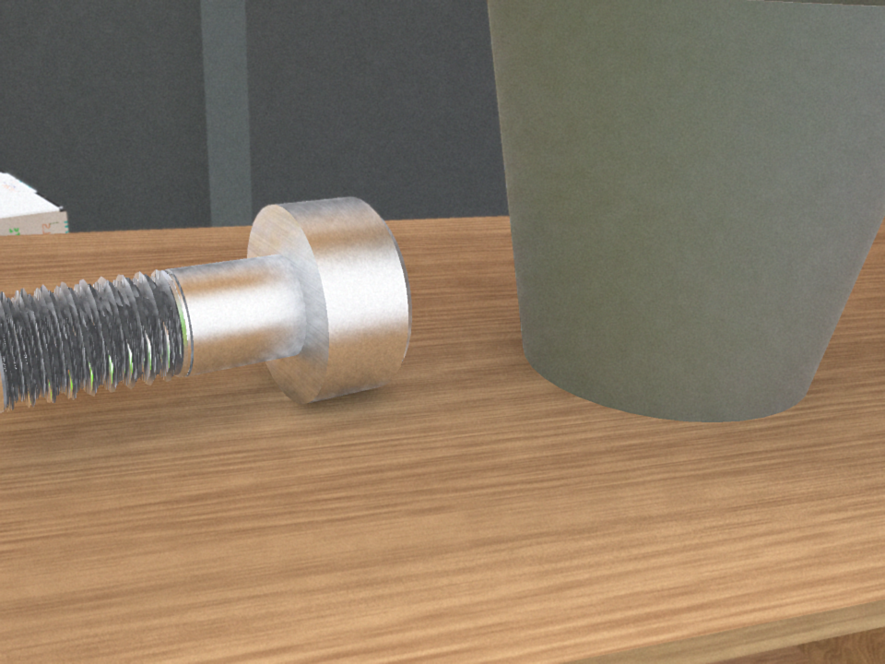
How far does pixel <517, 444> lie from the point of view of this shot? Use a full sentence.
The distance between the lens and pixel <517, 444> is 166 millimetres.
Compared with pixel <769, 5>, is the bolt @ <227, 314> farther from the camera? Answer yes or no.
yes
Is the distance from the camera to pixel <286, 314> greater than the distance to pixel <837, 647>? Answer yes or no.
no
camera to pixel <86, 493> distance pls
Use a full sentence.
From where the picture was taken, pixel <86, 493> is about 145 millimetres away.
